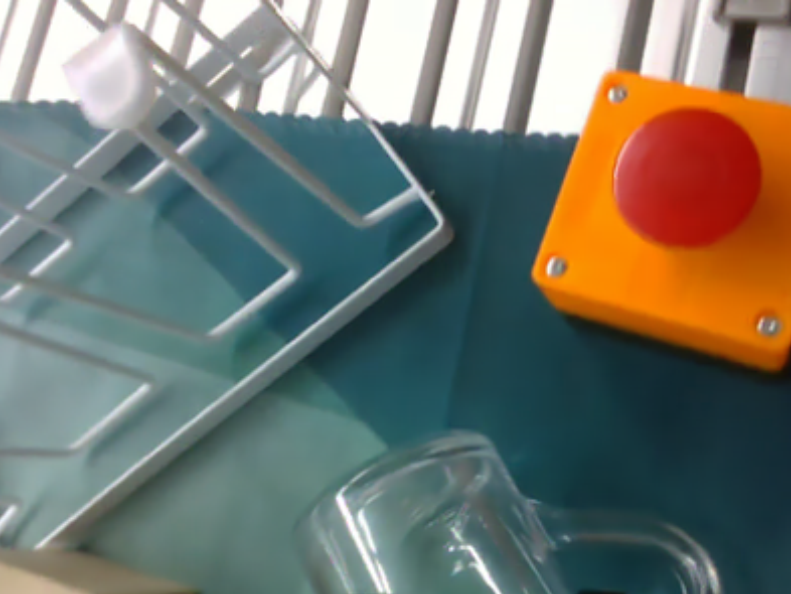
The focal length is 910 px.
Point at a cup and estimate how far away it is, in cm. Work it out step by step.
Location: (425, 536)
Endpoints: (296, 535), (687, 535)
Size in pixels = 687 - 296 = 391 px
True size ≈ 13.7 cm
Distance from the camera = focal length · true size / size in pixels = 910 · 13.7 / 391 = 31.9 cm
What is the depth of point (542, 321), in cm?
33.6
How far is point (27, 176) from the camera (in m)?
0.395
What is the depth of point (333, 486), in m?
0.334
